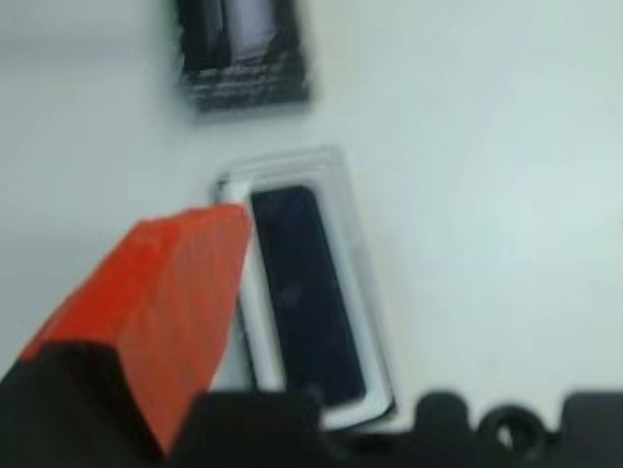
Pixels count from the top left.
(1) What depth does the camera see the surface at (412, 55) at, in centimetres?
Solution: 26.4 cm.
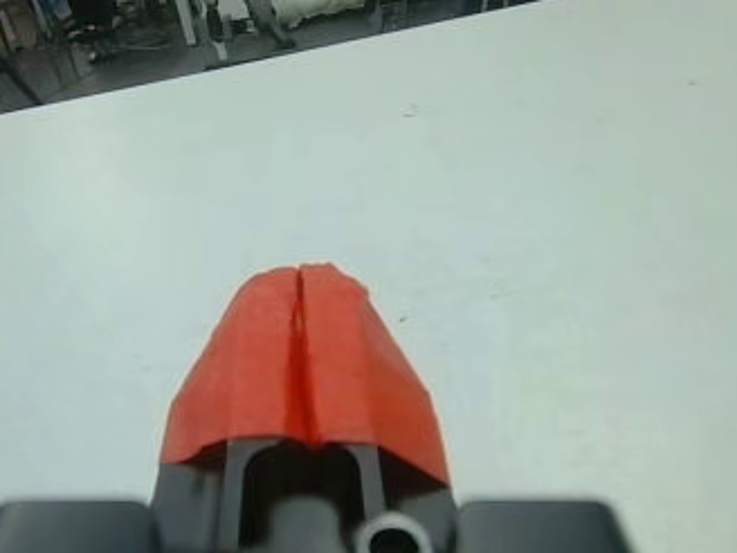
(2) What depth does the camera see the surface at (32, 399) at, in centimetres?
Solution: 26.3 cm.
